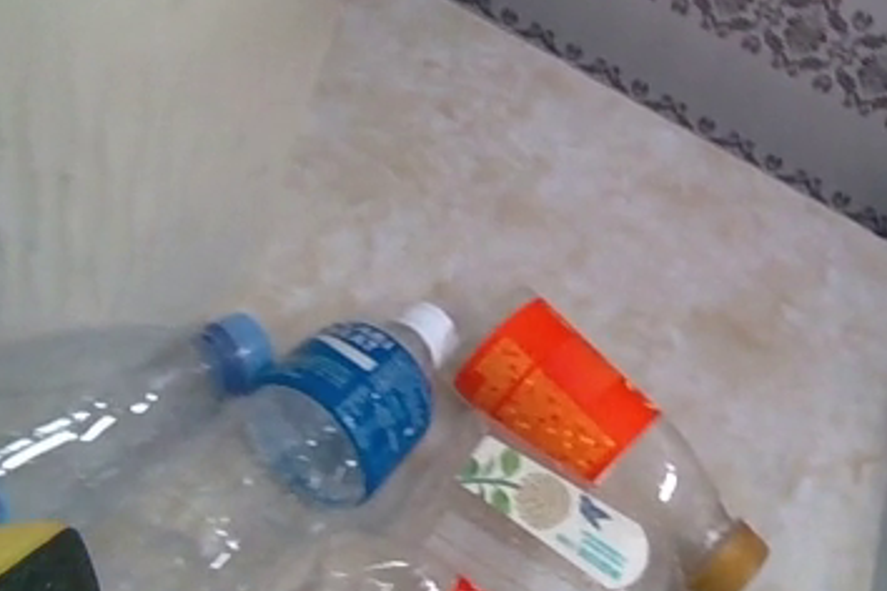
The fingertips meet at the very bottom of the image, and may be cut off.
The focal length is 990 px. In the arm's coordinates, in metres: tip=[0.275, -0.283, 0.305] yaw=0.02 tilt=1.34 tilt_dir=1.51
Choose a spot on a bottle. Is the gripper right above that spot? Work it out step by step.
Bottle: at (26, 426)
Spot straight below the gripper: below the image
Error right in the image: about -0.115 m
Error up in the image: about 0.154 m
Image right, in the arm's axes = (cos(yaw), sin(yaw)) = (cos(0.02), sin(0.02)) = (1.000, 0.020)
Image up, in the arm's axes = (-sin(yaw), cos(yaw)) = (-0.020, 1.000)
Move = error right * image right + error up * image up = -0.115 * (1.000, 0.020) + 0.154 * (-0.020, 1.000) = (-0.118, 0.152) m
Target = tip + move = (0.275, -0.283) + (-0.118, 0.152) = (0.157, -0.131) m
Distance to move = sqrt((-0.118)^2 + 0.152^2) = 0.192 m
Lined up (within 0.02 m)? 0.192 >= 0.02, so no
